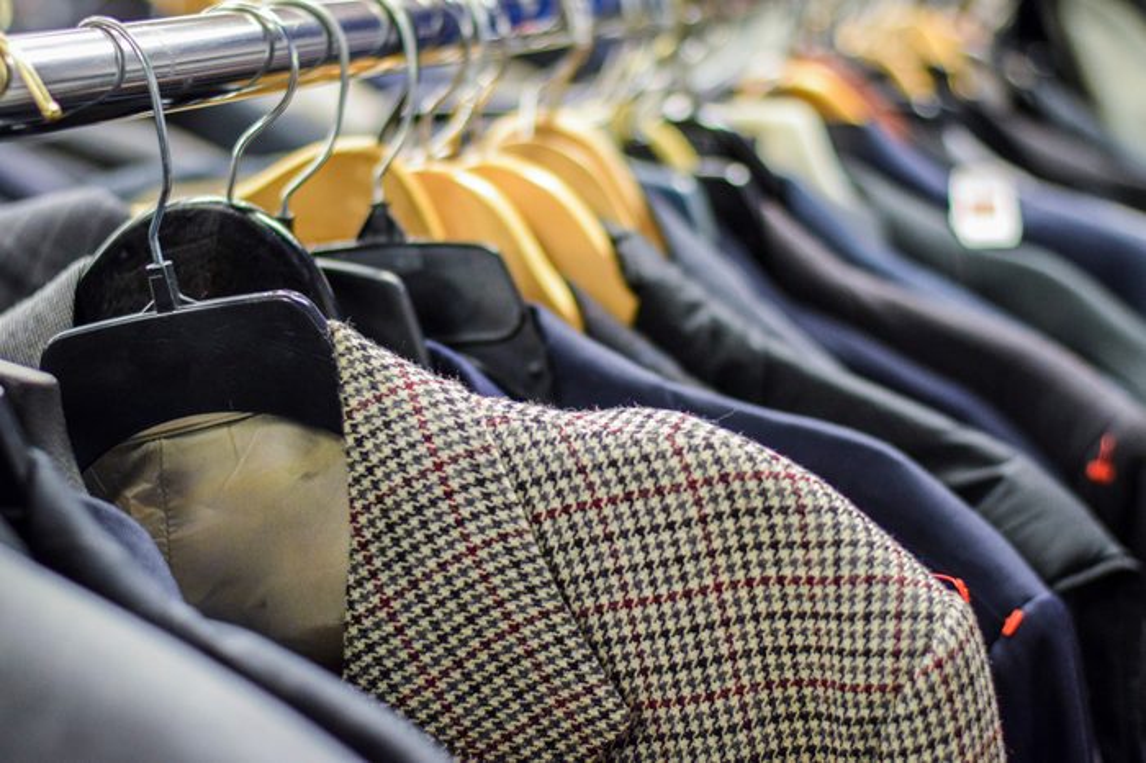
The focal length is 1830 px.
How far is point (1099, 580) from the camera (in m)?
0.919
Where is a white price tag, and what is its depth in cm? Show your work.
Position in the image: (984, 208)
Opposite edges: (965, 166), (1002, 248)
Size in pixels = sqrt((1002 - 965)^2 + (248 - 166)^2) = 90 px
Physical size: about 6.6 cm
Depth = focal length * physical size / size in pixels = 1830 * 6.6 / 90 = 134.2 cm
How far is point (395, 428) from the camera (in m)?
0.744
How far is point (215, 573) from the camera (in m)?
0.793
